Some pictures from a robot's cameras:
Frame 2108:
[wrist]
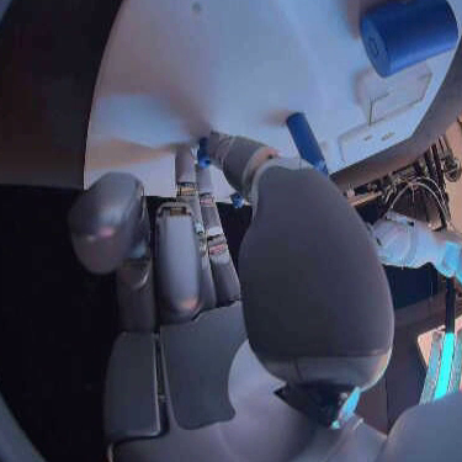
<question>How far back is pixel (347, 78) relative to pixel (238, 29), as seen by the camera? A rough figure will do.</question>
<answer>Pixel (347, 78) is farther by 3 centimetres.</answer>
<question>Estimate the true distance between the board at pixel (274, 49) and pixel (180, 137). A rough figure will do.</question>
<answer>Somewhere around 9 centimetres.</answer>
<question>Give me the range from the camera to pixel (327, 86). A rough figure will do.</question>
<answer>9 centimetres, roughly.</answer>
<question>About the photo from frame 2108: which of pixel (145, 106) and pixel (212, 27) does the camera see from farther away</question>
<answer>Pixel (145, 106), by depth.</answer>
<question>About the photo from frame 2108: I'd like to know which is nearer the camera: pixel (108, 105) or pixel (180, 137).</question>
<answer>Pixel (108, 105), it seems.</answer>
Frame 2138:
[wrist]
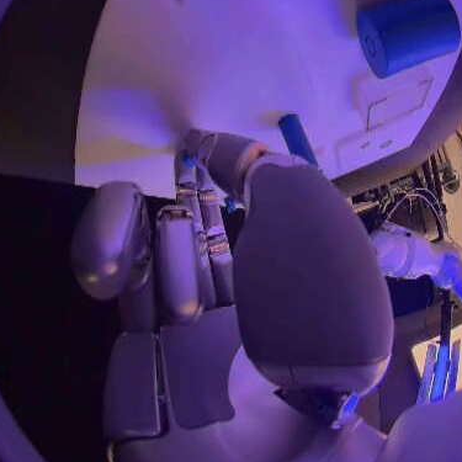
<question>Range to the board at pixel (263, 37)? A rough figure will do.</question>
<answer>The camera is 6 centimetres from the board at pixel (263, 37).</answer>
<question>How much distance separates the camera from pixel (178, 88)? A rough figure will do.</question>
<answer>The camera is 8 centimetres from pixel (178, 88).</answer>
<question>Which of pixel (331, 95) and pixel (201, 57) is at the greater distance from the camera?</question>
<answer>Pixel (331, 95), by depth.</answer>
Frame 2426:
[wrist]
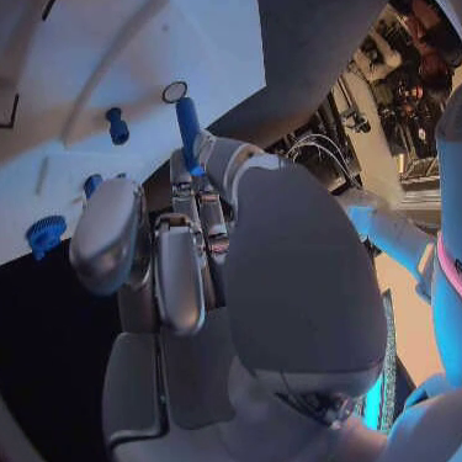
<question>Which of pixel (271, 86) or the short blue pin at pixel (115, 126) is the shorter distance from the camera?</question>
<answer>Looks like the short blue pin at pixel (115, 126).</answer>
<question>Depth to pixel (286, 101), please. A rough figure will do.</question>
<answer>27 centimetres.</answer>
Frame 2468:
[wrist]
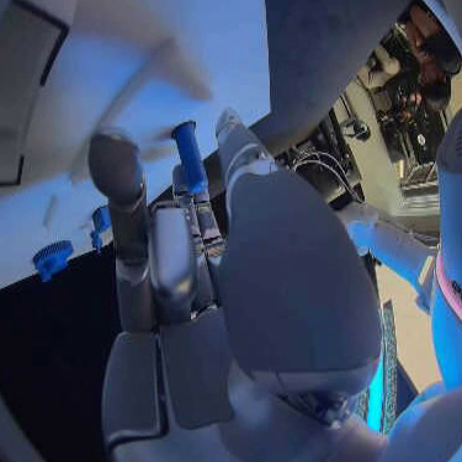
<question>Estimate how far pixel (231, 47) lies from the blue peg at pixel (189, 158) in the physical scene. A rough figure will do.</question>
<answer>Looks like 7 centimetres.</answer>
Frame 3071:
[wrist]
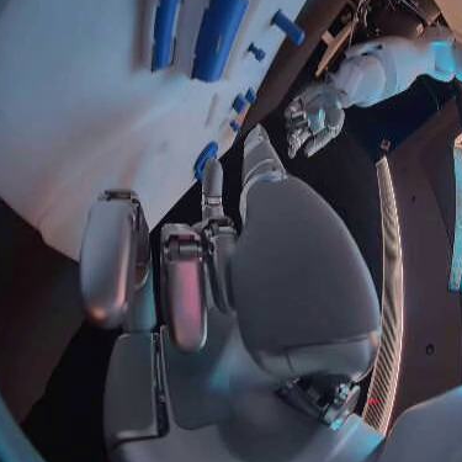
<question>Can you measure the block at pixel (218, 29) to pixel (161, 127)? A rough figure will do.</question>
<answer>11 centimetres or so.</answer>
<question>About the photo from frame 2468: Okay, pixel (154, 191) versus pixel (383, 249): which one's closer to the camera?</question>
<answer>The nearer one is pixel (154, 191).</answer>
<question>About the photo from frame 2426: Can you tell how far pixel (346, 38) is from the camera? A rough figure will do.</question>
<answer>It's roughly 13 centimetres from the lens.</answer>
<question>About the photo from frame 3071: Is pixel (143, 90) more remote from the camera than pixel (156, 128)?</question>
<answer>no</answer>
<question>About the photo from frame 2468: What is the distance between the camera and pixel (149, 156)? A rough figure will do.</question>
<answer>I'd estimate 13 centimetres.</answer>
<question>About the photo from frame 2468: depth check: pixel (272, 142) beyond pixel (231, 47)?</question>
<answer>yes</answer>
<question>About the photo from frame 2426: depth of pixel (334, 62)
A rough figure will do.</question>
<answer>It's about 18 centimetres away.</answer>
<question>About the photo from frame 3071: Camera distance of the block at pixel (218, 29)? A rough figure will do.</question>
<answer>8 centimetres, roughly.</answer>
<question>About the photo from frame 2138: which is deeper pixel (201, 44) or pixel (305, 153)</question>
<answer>Pixel (305, 153), by depth.</answer>
